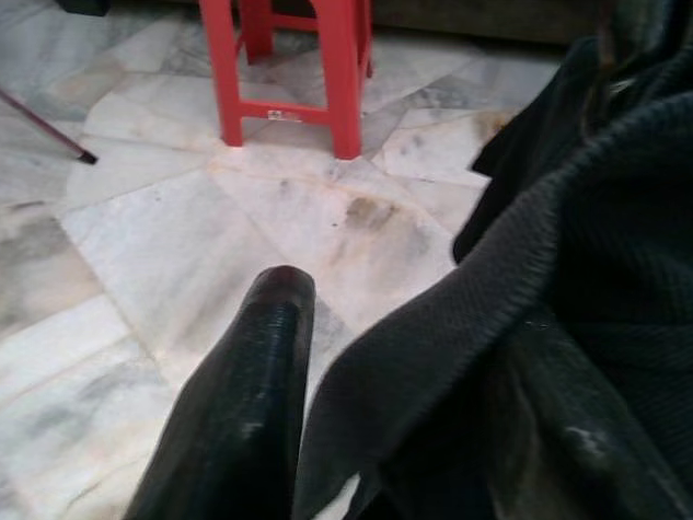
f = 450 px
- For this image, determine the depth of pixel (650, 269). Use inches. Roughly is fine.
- Close to 3 inches.
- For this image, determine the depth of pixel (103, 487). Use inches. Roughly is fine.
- Close to 28 inches.
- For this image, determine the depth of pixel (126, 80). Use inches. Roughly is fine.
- Close to 45 inches.
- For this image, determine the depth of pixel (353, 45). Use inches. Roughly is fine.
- Close to 35 inches.
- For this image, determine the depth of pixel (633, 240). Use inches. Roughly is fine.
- Close to 3 inches.
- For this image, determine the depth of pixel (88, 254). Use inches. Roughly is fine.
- Close to 36 inches.
